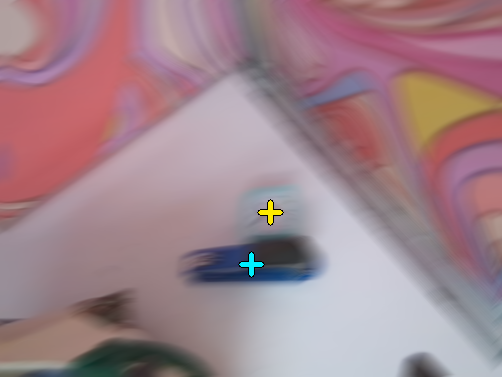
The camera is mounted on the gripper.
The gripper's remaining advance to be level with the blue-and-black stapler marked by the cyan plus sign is 196 millimetres.
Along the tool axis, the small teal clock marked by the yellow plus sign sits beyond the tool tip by 266 millimetres.
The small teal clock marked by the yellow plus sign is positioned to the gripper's left.
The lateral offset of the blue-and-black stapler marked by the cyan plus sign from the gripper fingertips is 40 millimetres to the left.
